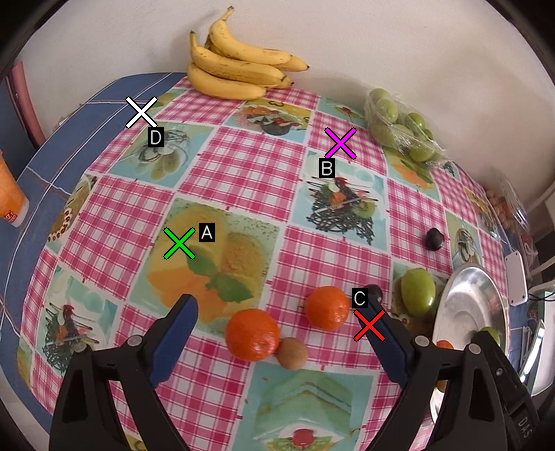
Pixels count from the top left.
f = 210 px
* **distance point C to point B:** 271 millimetres
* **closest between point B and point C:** Point C
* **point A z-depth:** 185 millimetres
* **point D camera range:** 267 millimetres
